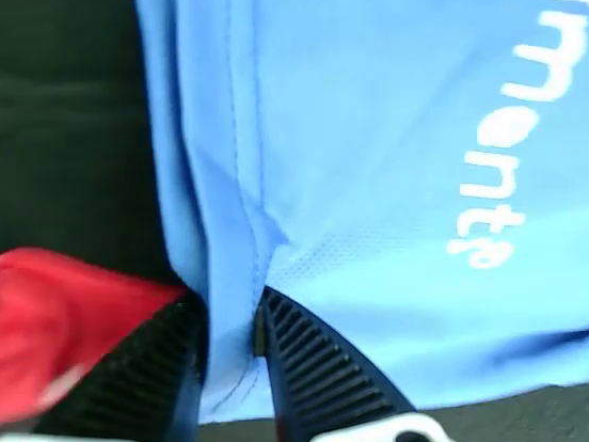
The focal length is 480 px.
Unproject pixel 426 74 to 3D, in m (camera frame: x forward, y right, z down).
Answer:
(0.139, 0.038, -0.042)

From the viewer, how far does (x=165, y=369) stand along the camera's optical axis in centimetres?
9.9

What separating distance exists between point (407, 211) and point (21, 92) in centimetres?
11.9

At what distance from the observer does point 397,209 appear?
153 mm

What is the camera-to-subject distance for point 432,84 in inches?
5.56

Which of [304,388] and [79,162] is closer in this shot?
[304,388]

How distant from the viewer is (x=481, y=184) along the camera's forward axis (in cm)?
15.6

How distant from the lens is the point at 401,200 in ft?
0.499

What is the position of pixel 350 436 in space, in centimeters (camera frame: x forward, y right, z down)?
(8.1, 0.9, 3.6)

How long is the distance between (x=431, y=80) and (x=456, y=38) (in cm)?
1.3

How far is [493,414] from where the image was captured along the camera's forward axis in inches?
8.38

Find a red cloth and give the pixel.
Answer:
(34,320)

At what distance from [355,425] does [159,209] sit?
0.308ft

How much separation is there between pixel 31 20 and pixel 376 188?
0.106 meters

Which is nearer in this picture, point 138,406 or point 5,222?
point 138,406

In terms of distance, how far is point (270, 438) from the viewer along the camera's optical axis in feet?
0.647

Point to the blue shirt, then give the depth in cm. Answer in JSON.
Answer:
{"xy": [376, 190], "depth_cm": 15.0}

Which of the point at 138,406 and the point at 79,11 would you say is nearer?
the point at 138,406

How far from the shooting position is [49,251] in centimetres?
15.7
